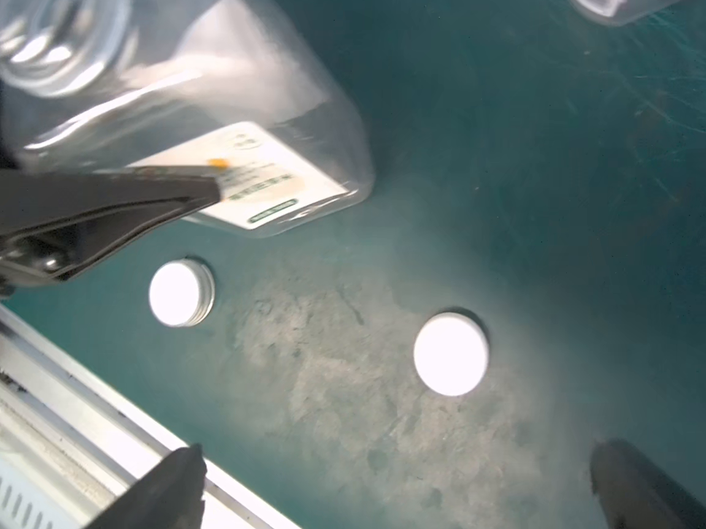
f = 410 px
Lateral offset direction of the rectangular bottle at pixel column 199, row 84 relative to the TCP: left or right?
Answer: Left
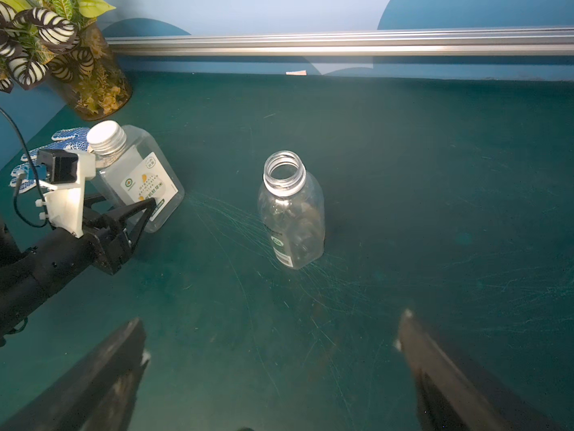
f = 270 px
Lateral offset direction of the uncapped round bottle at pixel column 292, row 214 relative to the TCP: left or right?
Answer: Right
